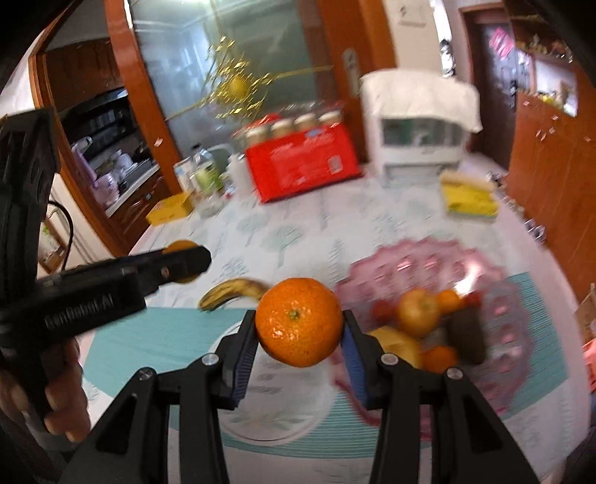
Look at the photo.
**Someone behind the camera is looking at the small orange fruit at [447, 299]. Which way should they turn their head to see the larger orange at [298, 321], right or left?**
left

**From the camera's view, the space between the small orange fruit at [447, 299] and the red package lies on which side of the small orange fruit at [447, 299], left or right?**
left

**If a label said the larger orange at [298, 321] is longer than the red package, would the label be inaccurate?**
yes

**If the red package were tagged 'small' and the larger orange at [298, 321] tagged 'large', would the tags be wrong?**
yes

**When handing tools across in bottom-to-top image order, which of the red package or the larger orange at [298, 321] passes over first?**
the larger orange

